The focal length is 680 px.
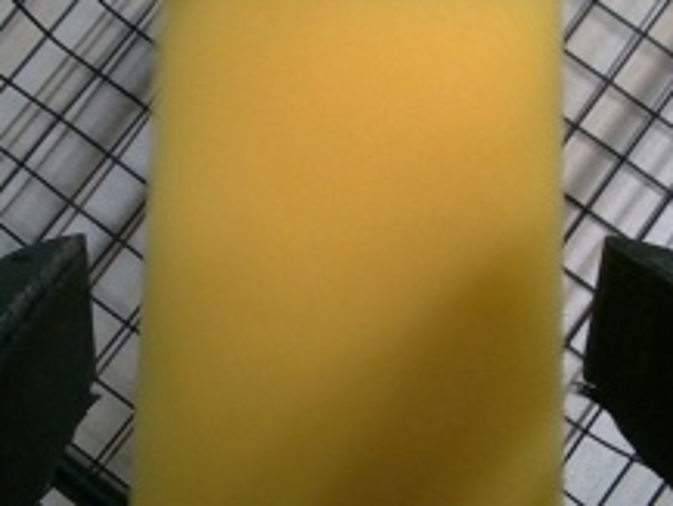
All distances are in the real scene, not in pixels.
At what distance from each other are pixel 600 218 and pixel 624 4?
0.05 meters

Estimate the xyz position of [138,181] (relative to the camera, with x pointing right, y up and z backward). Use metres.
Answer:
(-0.043, 0.015, -0.142)

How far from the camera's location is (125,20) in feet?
0.47

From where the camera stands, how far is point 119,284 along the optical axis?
0.14 m

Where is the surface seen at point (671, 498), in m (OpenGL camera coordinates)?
(0.071, -0.052, -0.150)

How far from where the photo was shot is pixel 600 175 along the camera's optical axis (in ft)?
0.49

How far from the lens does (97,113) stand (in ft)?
0.46

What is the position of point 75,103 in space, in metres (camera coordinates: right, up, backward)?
(-0.057, 0.032, -0.141)

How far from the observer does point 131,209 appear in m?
0.14

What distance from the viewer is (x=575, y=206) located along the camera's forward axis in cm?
14.9

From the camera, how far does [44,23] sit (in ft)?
0.46

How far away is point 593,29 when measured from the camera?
0.495 ft

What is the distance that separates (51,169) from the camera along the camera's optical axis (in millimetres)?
140

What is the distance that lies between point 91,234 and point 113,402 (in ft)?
0.12
